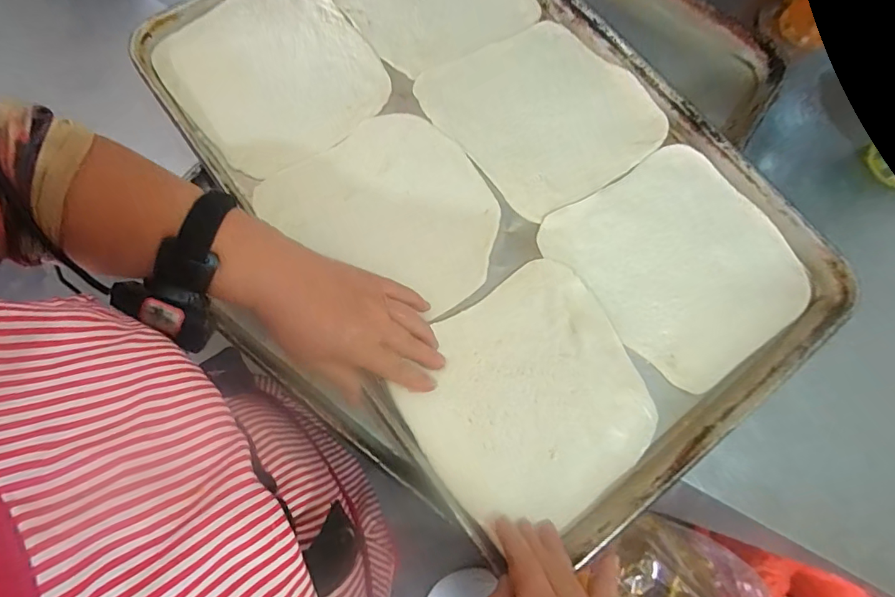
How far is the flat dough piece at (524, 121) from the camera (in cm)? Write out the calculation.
Opposite edges: (487, 45), (602, 188)
Real size ≈ 18.4 cm
Size in the image = sqrt((602 - 487)^2 + (188 - 45)^2) = 184 px
Focal length ≈ 460 px
Depth = focal length * real size / size in the image = 460 * 18.4 / 184 = 46.0 cm
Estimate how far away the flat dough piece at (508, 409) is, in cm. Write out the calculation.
Opposite edges: (457, 313), (587, 511)
Real size ≈ 19.8 cm
Size in the image = sqrt((587 - 457)^2 + (511 - 313)^2) = 237 px
Depth = focal length * real size / size in the image = 460 * 19.8 / 237 = 38.4 cm
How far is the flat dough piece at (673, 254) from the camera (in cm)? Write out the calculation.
Opposite edges: (607, 187), (758, 350)
Real size ≈ 20.2 cm
Size in the image = sqrt((758 - 607)^2 + (350 - 187)^2) = 222 px
Depth = focal length * real size / size in the image = 460 * 20.2 / 222 = 41.9 cm
